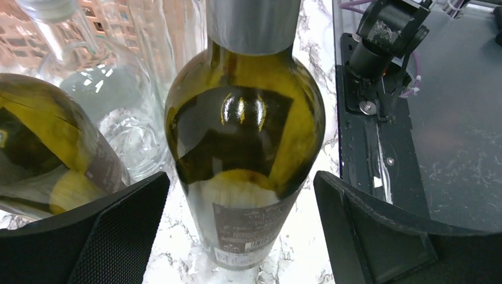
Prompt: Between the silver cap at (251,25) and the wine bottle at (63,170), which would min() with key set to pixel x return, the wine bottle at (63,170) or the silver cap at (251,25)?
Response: the wine bottle

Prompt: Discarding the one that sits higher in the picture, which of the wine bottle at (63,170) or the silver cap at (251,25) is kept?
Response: the wine bottle

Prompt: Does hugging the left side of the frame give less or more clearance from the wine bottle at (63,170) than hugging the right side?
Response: less

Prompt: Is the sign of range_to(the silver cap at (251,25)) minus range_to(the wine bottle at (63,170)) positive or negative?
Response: negative

